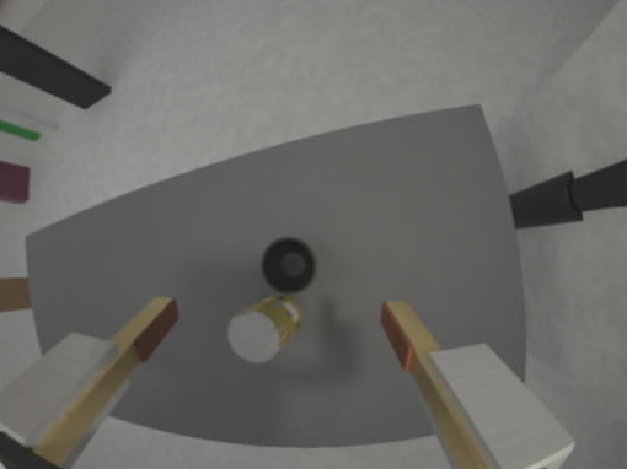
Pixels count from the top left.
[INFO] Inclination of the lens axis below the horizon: 79°
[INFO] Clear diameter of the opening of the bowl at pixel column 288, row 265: 7.3 centimetres
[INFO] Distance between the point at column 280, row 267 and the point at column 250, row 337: 14.0 centimetres
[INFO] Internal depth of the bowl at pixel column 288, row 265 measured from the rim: 2.5 centimetres
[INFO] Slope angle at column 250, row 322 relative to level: 0°
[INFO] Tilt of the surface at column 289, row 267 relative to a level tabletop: 1°
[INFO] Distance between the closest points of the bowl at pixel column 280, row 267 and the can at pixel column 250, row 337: 0.7 centimetres
